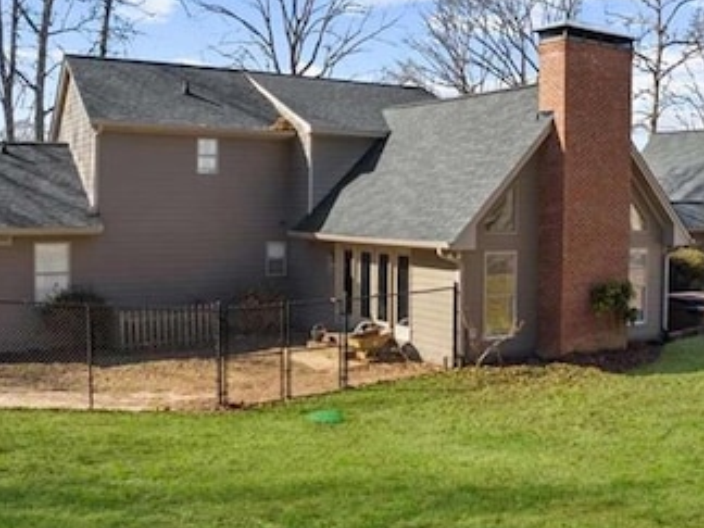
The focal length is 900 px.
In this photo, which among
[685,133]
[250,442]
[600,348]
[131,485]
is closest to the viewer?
[131,485]

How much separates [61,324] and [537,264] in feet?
31.7

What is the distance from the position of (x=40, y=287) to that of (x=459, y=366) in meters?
8.88

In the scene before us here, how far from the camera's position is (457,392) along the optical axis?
14.0 metres

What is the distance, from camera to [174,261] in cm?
2033

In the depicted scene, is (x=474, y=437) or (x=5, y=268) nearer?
(x=474, y=437)

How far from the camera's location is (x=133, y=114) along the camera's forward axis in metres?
19.8

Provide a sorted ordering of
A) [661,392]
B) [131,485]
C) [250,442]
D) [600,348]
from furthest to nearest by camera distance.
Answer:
[600,348]
[661,392]
[250,442]
[131,485]

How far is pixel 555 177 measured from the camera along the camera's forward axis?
1623 centimetres

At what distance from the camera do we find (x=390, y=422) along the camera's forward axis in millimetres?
12104

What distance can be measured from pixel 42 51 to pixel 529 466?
1053 inches

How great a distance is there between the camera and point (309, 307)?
20802 millimetres

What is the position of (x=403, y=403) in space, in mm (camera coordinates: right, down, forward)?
(762, 2035, 13303)

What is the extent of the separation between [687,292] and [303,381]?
1252 centimetres

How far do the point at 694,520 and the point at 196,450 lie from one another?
5504 mm

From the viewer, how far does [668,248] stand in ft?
61.4

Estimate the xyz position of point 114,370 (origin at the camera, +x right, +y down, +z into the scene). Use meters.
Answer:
(-4.21, 1.89, 16.65)

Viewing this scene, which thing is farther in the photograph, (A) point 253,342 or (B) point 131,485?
(A) point 253,342

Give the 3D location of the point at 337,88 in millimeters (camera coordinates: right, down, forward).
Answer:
(-350, -4578, 23434)

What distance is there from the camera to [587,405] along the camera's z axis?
12886 mm

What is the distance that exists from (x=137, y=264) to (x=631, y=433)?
1209 centimetres

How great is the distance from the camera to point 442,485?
9.13 meters
